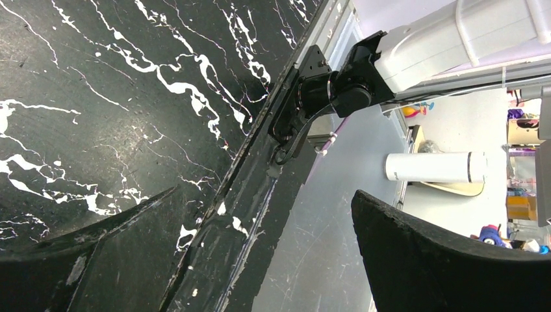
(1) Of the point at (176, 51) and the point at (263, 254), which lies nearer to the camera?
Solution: point at (176, 51)
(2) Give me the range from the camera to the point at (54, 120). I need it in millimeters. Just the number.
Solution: 215
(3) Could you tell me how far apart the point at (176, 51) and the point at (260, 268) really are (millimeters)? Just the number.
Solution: 286
